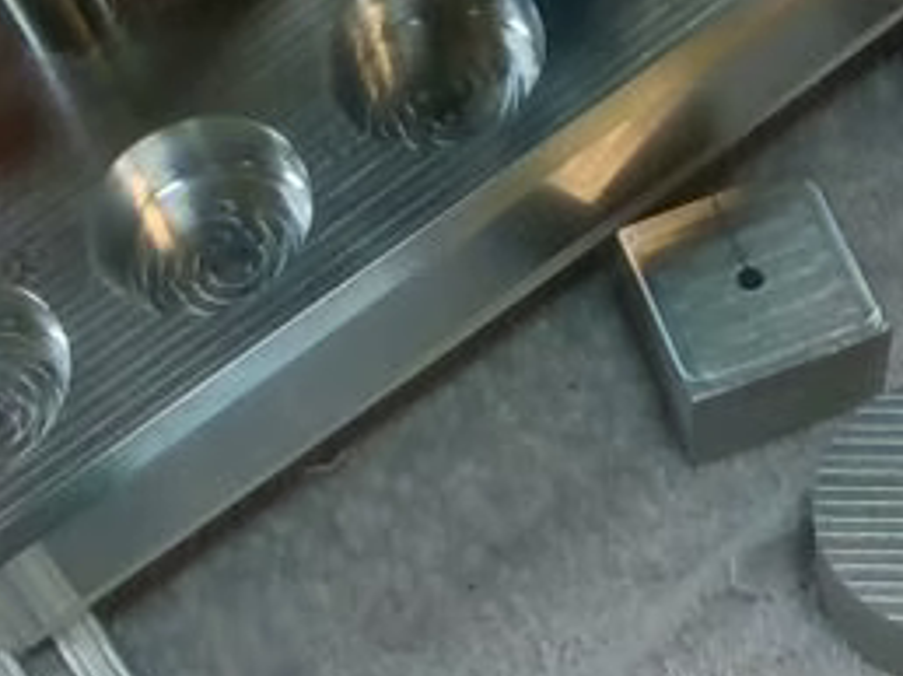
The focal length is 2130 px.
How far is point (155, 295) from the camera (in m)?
0.379
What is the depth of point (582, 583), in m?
0.405
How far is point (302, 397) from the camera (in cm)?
38.7
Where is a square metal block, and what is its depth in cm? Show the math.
Position in the image: (754, 302)
Endpoints: (716, 198), (801, 428)
Size in the image = √((801 − 716)² + (428 − 198)²) = 245 px
Actual size ≈ 4.6 cm
Depth = focal length × actual size / size in the image = 2130 × 4.6 / 245 = 40.0 cm
